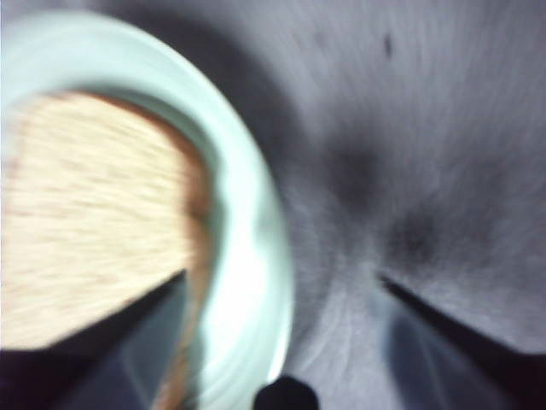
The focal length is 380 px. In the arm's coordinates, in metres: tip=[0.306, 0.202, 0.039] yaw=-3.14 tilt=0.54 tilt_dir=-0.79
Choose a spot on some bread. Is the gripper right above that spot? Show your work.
Bread: pixel (93, 213)
Where the gripper would land: (283, 276)
Error right in the image ≈ -0.091 m
Error up in the image ≈ 0.021 m
Image right, in the arm's axes = (cos(yaw), sin(yaw)) = (cos(-3.14), sin(-3.14)) = (-1.000, -0.002)
Image up, in the arm's axes = (-sin(yaw), cos(yaw)) = (0.002, -1.000)
Move = error right · image right + error up · image up = -0.091 · (-1.000, -0.002) + 0.021 · (0.002, -1.000) = (0.091, -0.021) m
Target = tip + move = (0.306, 0.202) + (0.091, -0.021) = (0.397, 0.181) m
Distance to move = √(0.091² + (-0.021)²) = 0.093 m
Lined up (within 0.02 m)? 0.093 ≥ 0.02, so no
